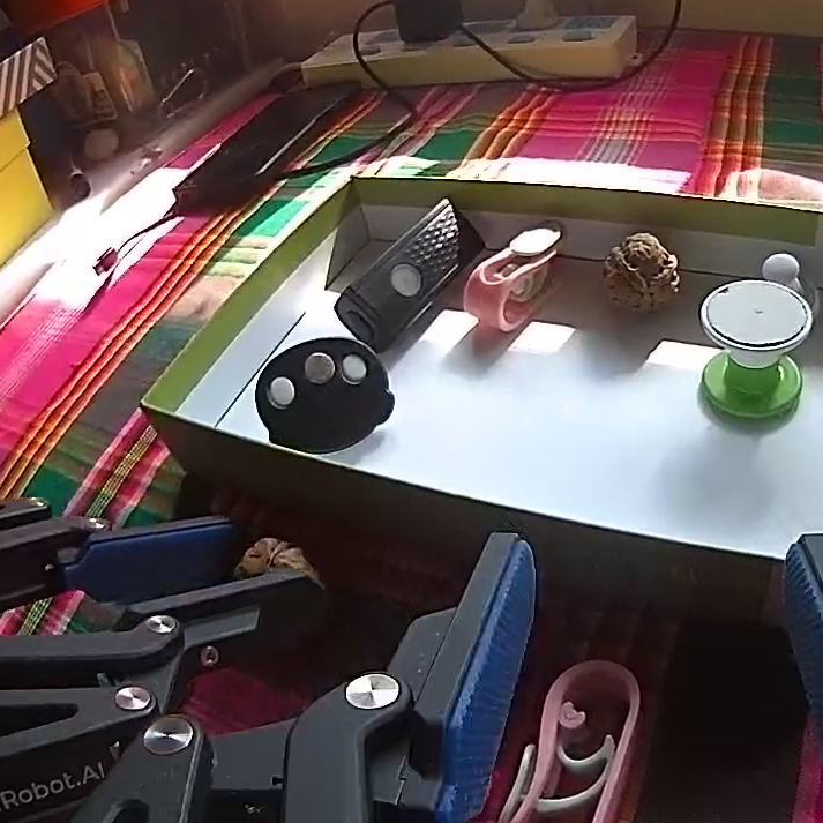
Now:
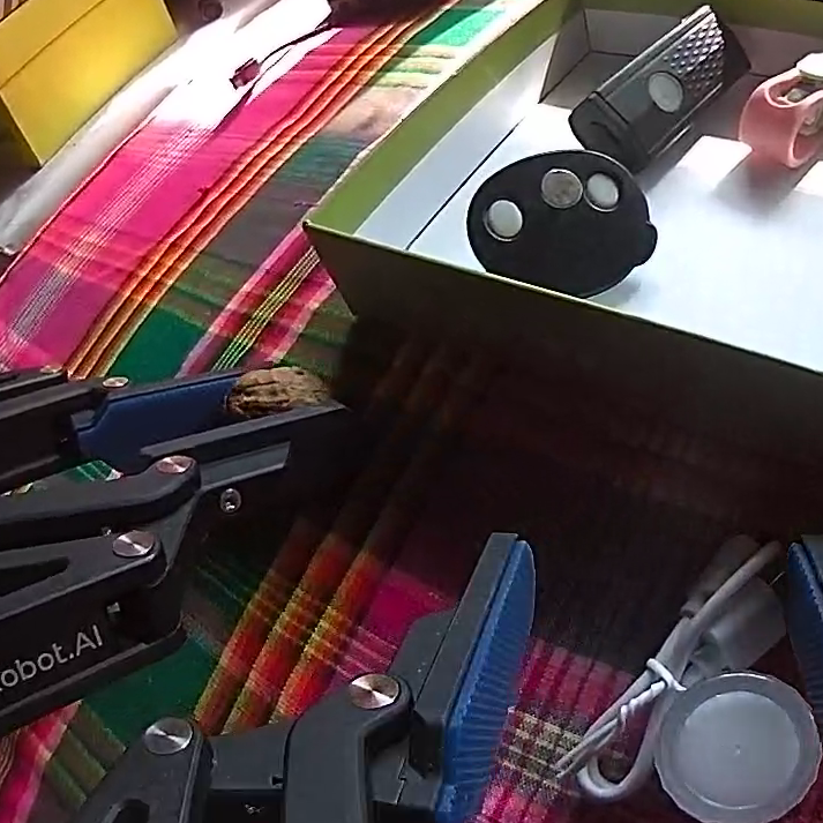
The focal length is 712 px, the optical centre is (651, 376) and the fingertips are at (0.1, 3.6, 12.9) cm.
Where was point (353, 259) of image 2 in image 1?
[176, 431]
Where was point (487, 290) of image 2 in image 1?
[266, 455]
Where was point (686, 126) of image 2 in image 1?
[427, 303]
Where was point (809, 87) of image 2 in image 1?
[520, 261]
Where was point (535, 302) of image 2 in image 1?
[297, 463]
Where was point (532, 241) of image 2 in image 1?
[301, 410]
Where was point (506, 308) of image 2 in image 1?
[279, 468]
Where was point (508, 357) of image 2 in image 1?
[284, 503]
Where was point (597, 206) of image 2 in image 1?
[349, 380]
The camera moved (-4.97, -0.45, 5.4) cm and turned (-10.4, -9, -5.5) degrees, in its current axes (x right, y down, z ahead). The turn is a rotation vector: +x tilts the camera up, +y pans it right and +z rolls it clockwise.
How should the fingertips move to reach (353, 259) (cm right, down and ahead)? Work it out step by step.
Same point in image 1: (176, 431)
Lens distortion: too large to triangulate
Depth ≈ 15.9 cm
Right of the camera ≈ -7.1 cm
Down from the camera ≈ -2.8 cm
Offset = (right, down, depth) − fingertips = (-7.1, -2.8, 15.9) − (0.1, 3.6, 12.9) = (-7.2, -6.4, 3.0) cm
Between the fingers? no
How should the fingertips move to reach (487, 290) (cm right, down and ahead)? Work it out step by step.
Same point in image 1: (266, 455)
Lens distortion: too large to triangulate
Depth ≈ 14.3 cm
Right of the camera = (x − centre x) × depth / focal length = (487 − 651) × 14.3 / 712 = -3.3 cm
Down from the camera = (y − centre y) × depth / focal length = (290 − 376) × 14.3 / 712 = -1.7 cm
Offset = (right, down, depth) − fingertips = (-3.3, -1.7, 14.3) − (0.1, 3.6, 12.9) = (-3.4, -5.3, 1.4) cm
Between the fingers? no
